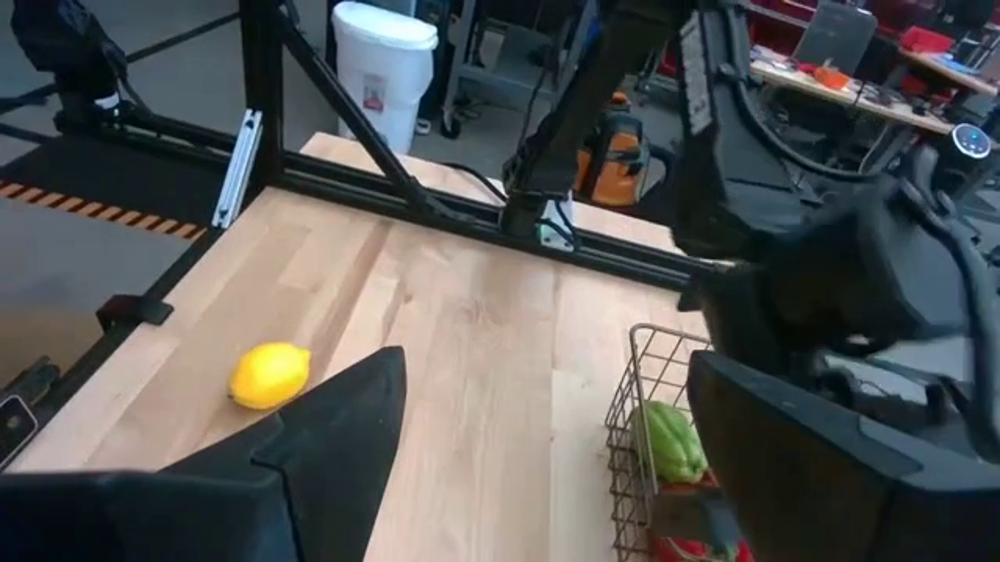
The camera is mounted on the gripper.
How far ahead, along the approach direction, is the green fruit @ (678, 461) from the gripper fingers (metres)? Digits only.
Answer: 0.260
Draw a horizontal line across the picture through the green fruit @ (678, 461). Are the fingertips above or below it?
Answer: above
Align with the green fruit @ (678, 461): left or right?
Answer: right
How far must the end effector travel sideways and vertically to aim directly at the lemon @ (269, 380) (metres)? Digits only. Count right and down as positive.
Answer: (-0.211, 0.174)
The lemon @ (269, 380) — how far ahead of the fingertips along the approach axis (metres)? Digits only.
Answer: 0.278
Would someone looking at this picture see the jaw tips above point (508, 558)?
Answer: yes
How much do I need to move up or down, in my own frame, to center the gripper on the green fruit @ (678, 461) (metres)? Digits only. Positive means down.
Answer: 0.244
